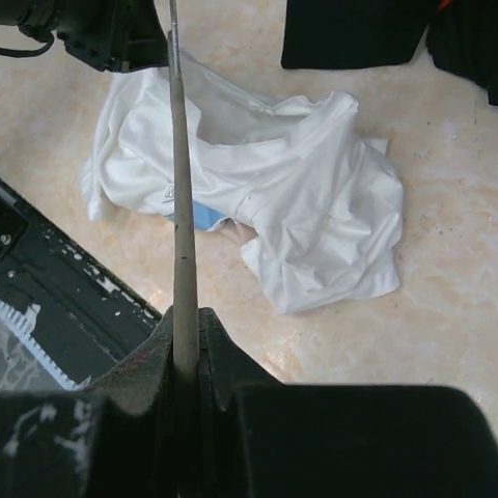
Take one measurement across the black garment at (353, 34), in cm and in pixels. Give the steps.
Real size ≈ 14.2 cm
Edge pixels: (285, 34), (421, 34)
Apparent size = 421 − 285 = 136 px
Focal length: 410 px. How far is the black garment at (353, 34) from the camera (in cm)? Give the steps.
Distance from the camera = focal length × real size / apparent size = 410 × 14.2 / 136 = 42.8 cm
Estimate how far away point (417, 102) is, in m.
0.397
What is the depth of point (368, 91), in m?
0.418
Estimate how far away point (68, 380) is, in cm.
45.9
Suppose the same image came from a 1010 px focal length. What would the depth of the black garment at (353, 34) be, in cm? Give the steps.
Distance from the camera = focal length × real size / apparent size = 1010 × 14.2 / 136 = 105.5 cm
